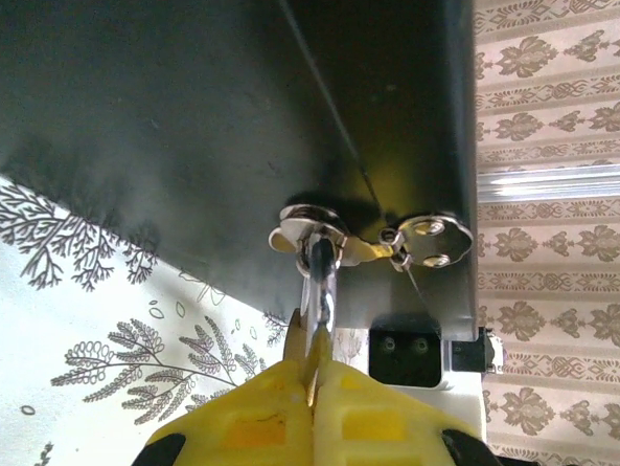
Give the depth of the shackle located at [322, 282] relative to the camera. Report lengths in centimeters. Return JSON.

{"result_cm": 8.2}

Camera-to-point [383, 391] range? Report lengths in centimeters. Return JSON.

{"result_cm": 7.6}

Give the depth of point [319, 13] relative to the camera. Report lengths in centimeters. Return JSON.

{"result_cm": 4.4}

From the camera, how far is the clasp located at [314, 226]? Report lengths in centimeters. Return JSON.

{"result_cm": 8.6}

Could you estimate how far point [68, 193] is from the camera? Report lengths in centimeters. Return JSON.

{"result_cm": 8.5}

